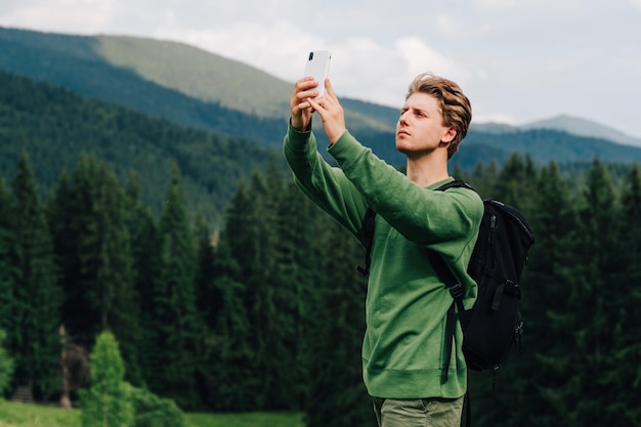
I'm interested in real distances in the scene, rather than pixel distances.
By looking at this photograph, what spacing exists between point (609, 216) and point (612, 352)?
685cm

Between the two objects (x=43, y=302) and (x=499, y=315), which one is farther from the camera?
(x=43, y=302)

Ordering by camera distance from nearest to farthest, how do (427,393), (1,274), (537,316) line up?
(427,393) < (537,316) < (1,274)

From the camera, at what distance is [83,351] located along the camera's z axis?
204ft

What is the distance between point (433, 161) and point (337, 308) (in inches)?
1879

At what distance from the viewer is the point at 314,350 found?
52406 mm

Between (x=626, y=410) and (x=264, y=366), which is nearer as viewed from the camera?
(x=626, y=410)

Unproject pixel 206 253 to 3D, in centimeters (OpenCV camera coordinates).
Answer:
(-902, 316, 7144)

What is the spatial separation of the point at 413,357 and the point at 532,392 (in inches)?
1514

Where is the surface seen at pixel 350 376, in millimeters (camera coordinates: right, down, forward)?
(1641, 8844, 49094)

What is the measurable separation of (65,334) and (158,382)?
24.5ft

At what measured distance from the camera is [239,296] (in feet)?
229

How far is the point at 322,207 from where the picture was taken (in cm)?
420

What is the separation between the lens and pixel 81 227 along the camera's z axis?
6425 cm

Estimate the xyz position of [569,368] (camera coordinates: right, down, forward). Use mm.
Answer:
(10811, 6704, 39188)

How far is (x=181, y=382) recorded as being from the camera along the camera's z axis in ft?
213

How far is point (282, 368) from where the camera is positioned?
6650 centimetres

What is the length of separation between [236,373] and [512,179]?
83.4 feet

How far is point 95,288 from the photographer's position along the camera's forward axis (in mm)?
63406

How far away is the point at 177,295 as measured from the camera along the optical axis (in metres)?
65.6

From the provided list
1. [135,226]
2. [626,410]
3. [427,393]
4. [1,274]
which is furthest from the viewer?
[135,226]

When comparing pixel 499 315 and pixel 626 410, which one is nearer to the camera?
pixel 499 315

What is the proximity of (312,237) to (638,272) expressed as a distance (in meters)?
36.9
